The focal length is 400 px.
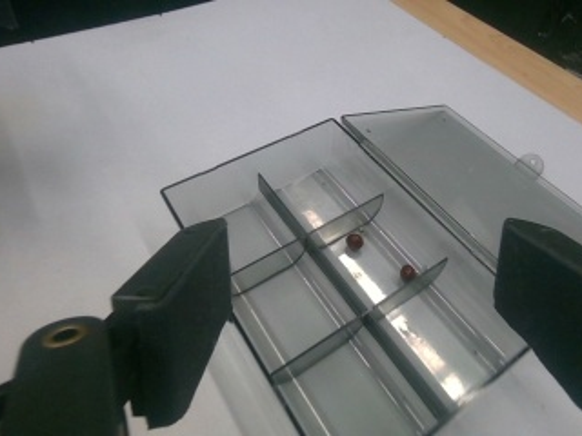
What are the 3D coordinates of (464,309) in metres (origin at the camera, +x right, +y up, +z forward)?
(0.101, -0.053, 0.222)

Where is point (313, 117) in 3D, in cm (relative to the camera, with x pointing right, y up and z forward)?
(2.0, 8.7, 34.1)

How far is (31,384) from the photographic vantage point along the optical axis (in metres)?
0.056

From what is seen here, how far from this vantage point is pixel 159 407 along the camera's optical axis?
67mm

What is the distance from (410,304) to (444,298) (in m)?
0.021

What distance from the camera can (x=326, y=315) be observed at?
0.229 meters

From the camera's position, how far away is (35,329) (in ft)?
0.762

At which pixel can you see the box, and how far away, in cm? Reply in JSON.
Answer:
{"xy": [211, 208], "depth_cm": 26.5}

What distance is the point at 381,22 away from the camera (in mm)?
438

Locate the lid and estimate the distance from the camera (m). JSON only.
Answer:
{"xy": [471, 182], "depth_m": 0.287}

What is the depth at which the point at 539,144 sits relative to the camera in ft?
1.017

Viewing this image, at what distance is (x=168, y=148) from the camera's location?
32.1 cm

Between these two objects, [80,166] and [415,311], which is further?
[80,166]

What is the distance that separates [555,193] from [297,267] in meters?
0.200

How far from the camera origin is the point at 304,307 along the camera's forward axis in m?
0.232

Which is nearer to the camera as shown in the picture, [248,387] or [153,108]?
[248,387]

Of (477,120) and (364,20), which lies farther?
(364,20)

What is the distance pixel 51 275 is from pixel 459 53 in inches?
15.95

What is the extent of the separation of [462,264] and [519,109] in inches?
8.00
